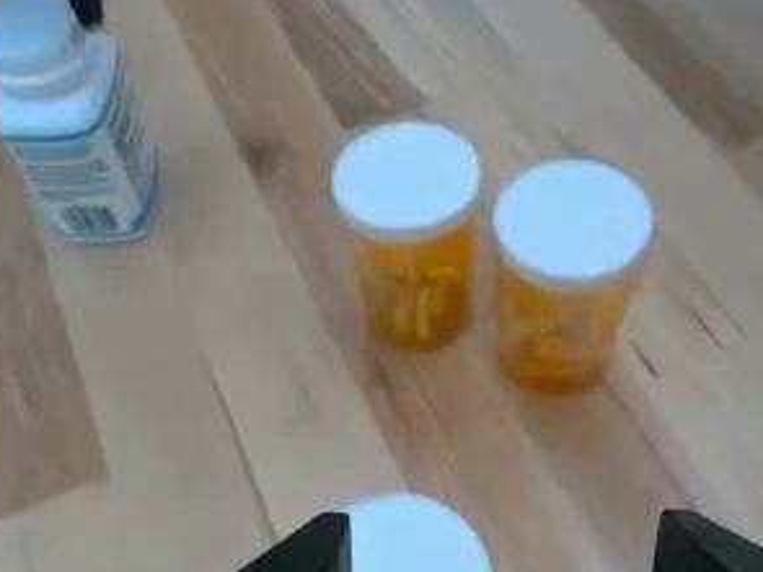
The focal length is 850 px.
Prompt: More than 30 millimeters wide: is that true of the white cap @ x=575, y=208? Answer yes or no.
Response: Yes.

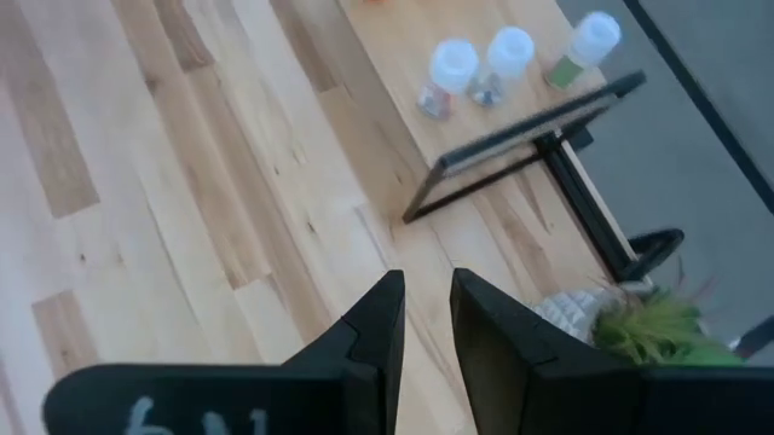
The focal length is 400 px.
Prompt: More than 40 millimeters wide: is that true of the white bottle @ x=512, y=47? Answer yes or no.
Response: No.

